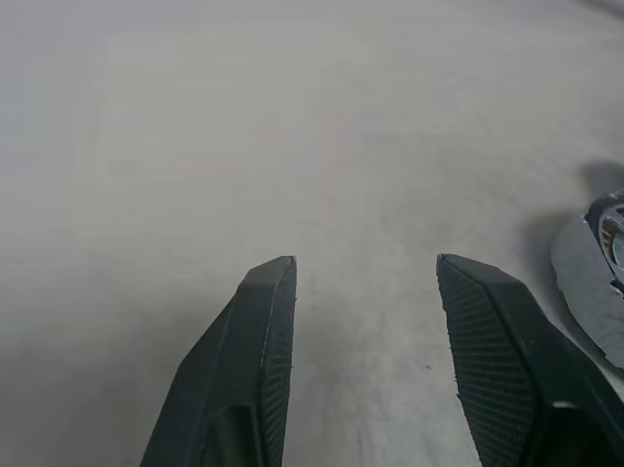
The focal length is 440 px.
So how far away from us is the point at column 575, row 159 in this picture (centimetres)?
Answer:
Roughly 23.8 cm.
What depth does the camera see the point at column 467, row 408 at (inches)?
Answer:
3.2 in or so.
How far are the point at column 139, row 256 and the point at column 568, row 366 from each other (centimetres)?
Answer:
It's about 12.3 cm.
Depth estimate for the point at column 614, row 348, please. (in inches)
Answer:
5.7 in from the camera.
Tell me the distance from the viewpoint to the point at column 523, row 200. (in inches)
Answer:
The camera is 8.0 in from the point at column 523, row 200.
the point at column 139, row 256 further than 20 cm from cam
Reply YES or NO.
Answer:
NO
